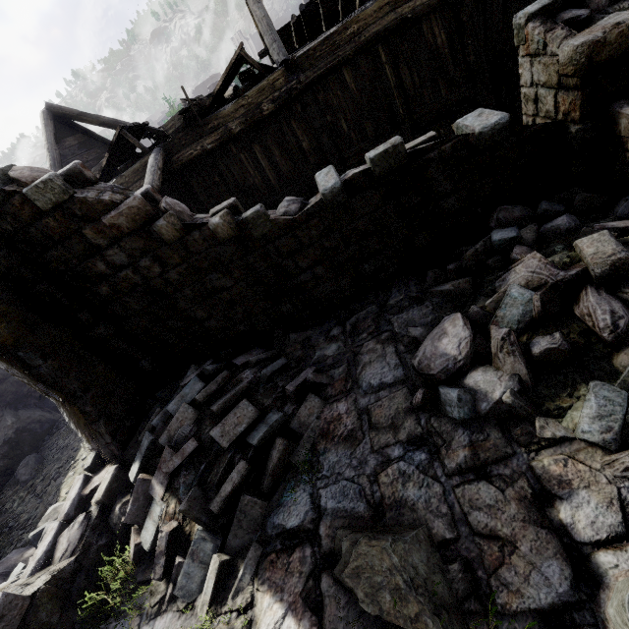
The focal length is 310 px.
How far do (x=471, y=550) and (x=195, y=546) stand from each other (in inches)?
131

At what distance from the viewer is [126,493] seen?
5.24m

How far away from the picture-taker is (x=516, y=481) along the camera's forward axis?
10.5ft

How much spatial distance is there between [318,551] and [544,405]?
304cm

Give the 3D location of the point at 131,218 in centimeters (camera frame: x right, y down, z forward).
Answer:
(-288, -151, 495)

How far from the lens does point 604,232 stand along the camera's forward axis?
374 centimetres

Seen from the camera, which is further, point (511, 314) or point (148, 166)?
point (148, 166)

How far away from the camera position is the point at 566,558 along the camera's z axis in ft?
8.79

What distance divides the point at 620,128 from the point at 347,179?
3.69 metres

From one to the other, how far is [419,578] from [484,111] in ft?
20.3

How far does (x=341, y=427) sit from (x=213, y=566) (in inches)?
90.9

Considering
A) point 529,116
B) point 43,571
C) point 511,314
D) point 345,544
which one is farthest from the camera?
point 529,116

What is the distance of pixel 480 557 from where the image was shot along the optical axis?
2953 millimetres

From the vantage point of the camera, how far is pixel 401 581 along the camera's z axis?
2883 mm

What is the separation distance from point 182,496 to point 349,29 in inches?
452

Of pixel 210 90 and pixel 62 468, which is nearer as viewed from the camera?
pixel 62 468

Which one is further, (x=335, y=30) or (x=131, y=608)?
(x=335, y=30)

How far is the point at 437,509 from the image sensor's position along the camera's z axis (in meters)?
3.37

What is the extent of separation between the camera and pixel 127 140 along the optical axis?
10.6 metres

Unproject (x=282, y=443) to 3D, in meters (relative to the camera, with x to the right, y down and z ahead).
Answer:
(-0.46, 1.85, 4.50)

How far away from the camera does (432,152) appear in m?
4.76

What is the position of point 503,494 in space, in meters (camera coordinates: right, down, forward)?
(1.91, 1.82, 3.17)

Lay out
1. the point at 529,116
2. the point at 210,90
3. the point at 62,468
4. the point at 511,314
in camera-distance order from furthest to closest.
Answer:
the point at 210,90, the point at 62,468, the point at 529,116, the point at 511,314
